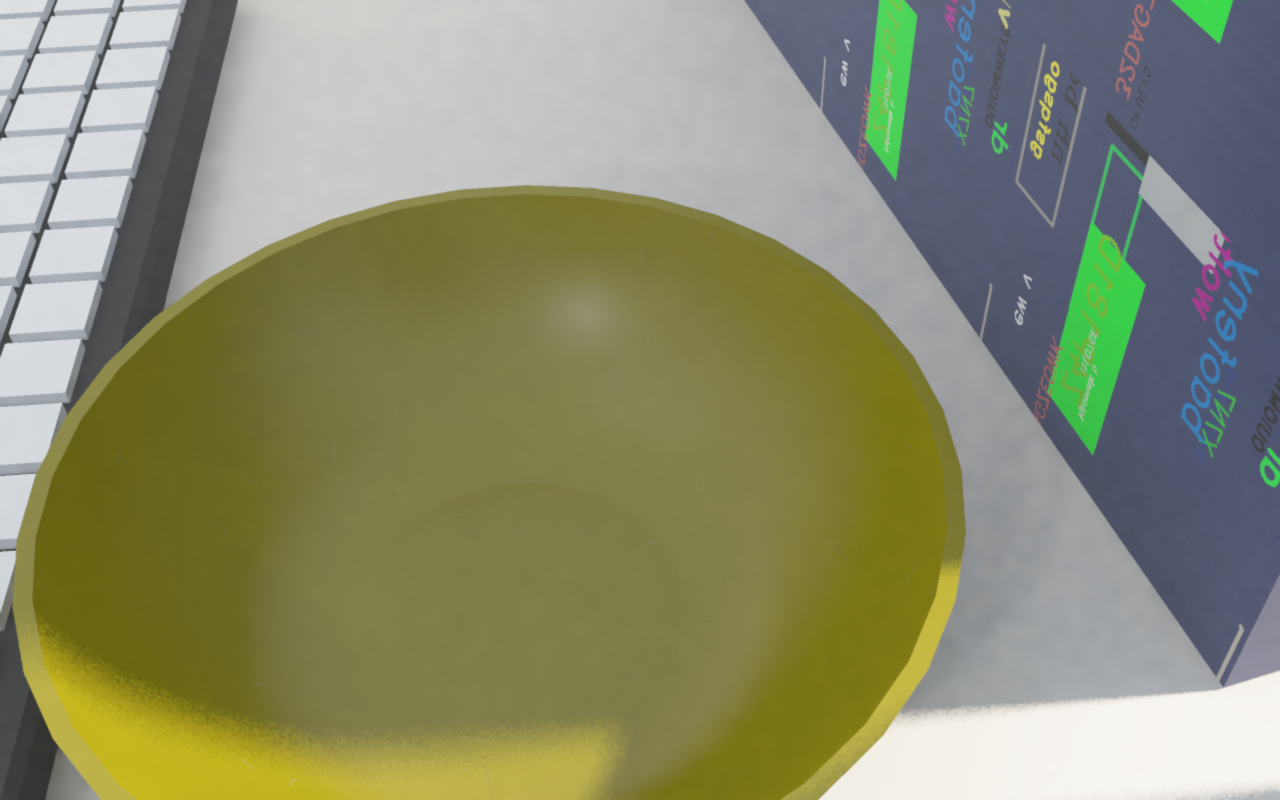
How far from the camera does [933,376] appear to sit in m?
0.312

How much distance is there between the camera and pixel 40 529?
0.763ft

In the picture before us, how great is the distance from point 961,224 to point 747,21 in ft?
0.424

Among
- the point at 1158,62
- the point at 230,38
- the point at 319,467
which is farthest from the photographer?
the point at 230,38

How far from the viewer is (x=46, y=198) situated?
1.112 ft

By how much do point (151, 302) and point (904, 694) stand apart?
0.657ft

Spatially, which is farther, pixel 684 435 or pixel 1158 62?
pixel 684 435

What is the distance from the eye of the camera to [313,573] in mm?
273

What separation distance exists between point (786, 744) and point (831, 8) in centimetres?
20.2

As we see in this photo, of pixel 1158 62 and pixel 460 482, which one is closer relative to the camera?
pixel 1158 62

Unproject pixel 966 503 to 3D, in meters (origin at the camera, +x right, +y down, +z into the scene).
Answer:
(0.066, 0.021, 0.287)

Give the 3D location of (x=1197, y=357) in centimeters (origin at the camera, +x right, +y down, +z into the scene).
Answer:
(9.4, -0.7, 23.9)

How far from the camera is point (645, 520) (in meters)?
0.281

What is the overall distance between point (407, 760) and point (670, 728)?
46 millimetres

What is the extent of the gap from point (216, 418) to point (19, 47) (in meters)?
0.171

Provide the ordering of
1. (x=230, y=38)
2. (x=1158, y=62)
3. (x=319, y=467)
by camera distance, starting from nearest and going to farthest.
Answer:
1. (x=1158, y=62)
2. (x=319, y=467)
3. (x=230, y=38)

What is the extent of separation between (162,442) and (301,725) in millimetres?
59

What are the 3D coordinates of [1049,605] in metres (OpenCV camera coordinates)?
(0.078, 0.039, 0.269)

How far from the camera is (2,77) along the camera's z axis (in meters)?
0.373

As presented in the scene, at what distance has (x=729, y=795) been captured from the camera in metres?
0.224

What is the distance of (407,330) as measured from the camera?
294 mm

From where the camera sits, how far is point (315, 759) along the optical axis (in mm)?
243

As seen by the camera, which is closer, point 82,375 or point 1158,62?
point 1158,62
